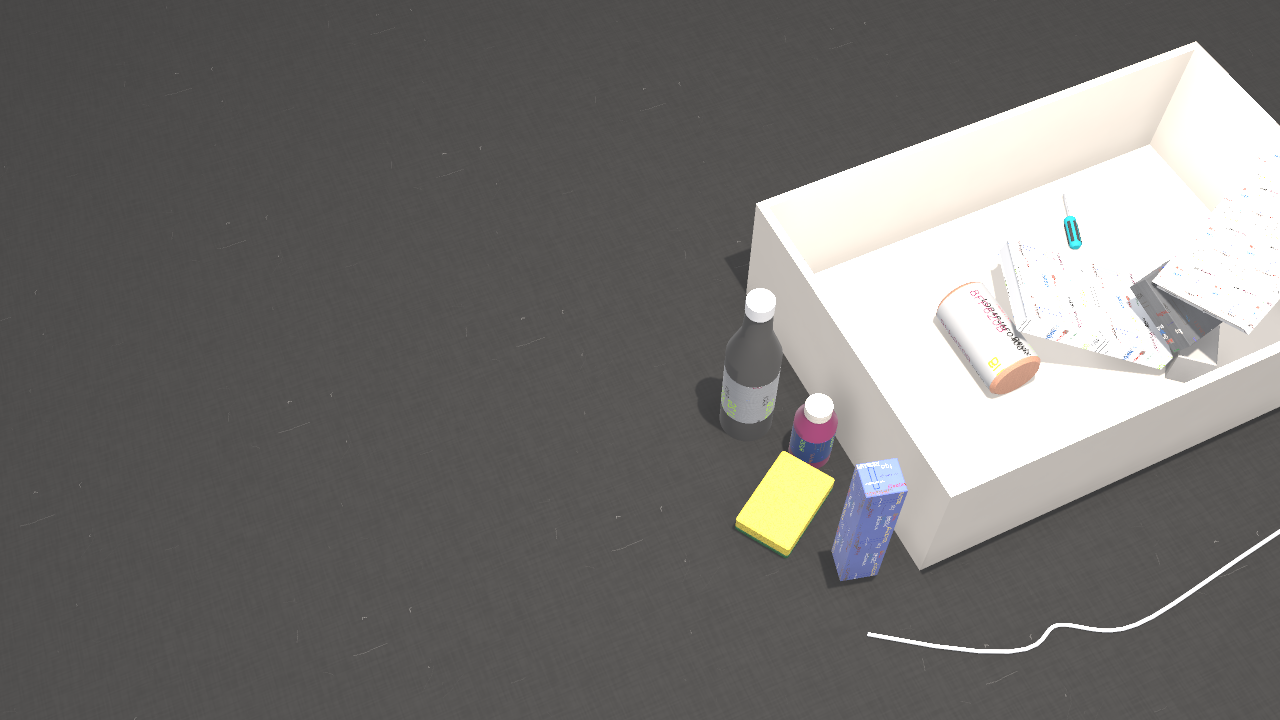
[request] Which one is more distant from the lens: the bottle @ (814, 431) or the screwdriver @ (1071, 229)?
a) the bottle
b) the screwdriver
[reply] b
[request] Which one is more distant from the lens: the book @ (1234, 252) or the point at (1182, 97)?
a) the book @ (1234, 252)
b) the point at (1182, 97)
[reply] b
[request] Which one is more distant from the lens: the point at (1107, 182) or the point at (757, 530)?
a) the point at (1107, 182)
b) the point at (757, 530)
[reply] a
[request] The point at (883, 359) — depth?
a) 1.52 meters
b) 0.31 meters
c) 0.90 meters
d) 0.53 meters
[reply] a
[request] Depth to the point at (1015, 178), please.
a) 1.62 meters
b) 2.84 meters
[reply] a
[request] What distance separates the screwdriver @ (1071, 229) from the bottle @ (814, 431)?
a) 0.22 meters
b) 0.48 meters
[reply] b
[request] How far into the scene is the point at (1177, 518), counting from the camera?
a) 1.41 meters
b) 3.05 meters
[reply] a
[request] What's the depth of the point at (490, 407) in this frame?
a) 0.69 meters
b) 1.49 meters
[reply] b
